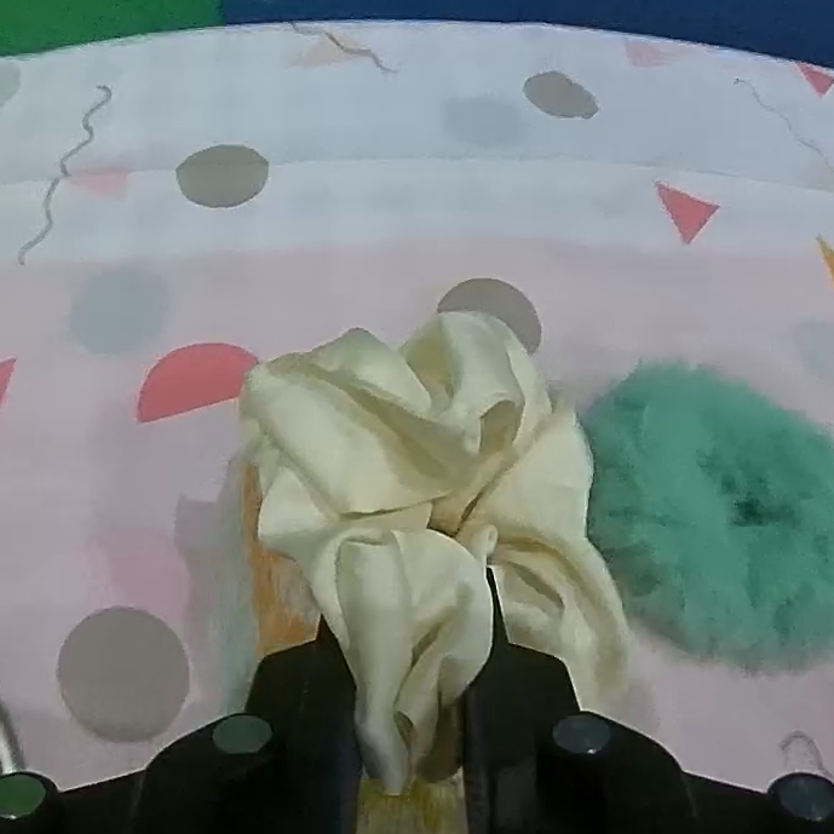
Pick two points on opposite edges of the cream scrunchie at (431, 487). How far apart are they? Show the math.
True size ≈ 5.0 cm
Edges: (299, 593), (591, 462)
Size in pixels = √((591 - 299)² + (593 - 462)²) = 320 px
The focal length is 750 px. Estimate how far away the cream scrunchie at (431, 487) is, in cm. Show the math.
Distance from the camera = focal length · true size / size in pixels = 750 · 5.0 / 320 = 11.7 cm
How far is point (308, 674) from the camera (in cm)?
9.3
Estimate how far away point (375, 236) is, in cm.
23.1
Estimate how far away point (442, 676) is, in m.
0.10
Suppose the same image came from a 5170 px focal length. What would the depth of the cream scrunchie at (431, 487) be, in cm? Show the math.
Distance from the camera = focal length · true size / size in pixels = 5170 · 5.0 / 320 = 80.8 cm
